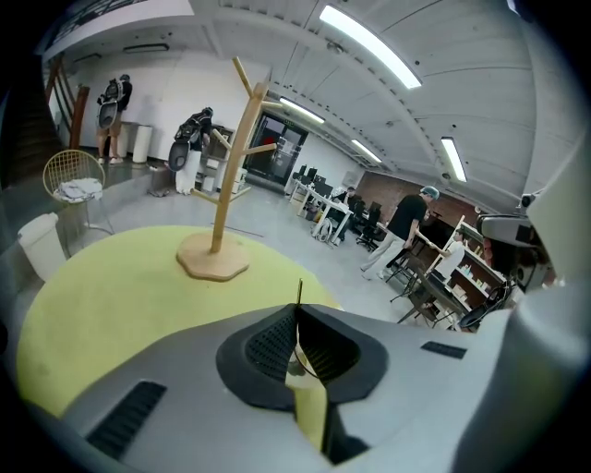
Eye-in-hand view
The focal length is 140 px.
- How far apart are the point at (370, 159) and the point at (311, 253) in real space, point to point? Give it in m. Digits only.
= 4.40
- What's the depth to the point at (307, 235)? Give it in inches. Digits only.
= 107
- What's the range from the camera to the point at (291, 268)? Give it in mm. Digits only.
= 362
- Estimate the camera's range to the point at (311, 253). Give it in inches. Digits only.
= 84
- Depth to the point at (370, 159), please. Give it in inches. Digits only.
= 168
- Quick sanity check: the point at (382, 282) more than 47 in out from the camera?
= yes
